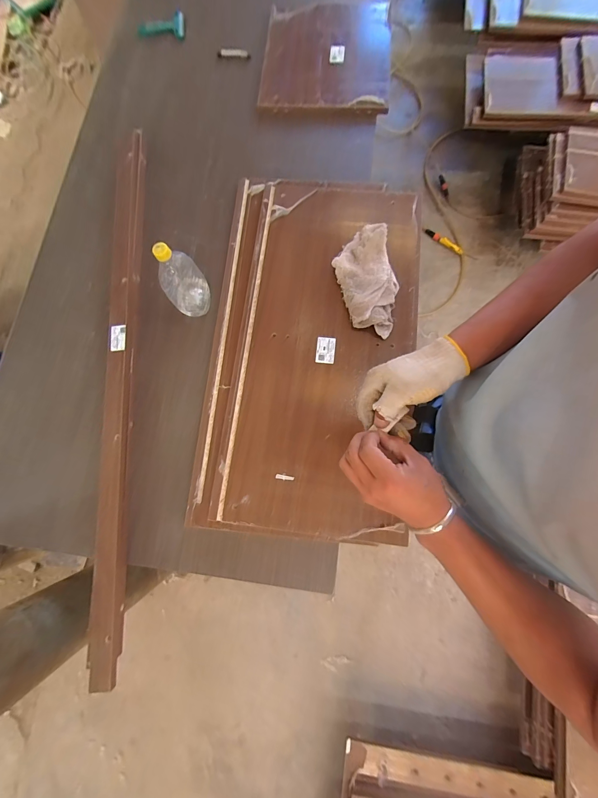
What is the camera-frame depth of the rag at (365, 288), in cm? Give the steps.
Opposite edges: (363, 226), (385, 339)
True size parallel to the image plane ≈ 26.4 cm
Size in pixels = √((385 - 363)² + (339 - 226)²) = 115 px
Focal length ≈ 310 px
Distance from the camera = focal length · true size / size in pixels = 310 · 26.4 / 115 = 71.2 cm
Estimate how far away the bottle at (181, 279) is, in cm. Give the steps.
Opposite edges: (156, 243), (204, 315)
True size parallel to the image plane ≈ 18.8 cm
Size in pixels = √((204 - 156)² + (315 - 243)²) = 87 px
Distance from the camera = focal length · true size / size in pixels = 310 · 18.8 / 87 = 67.0 cm
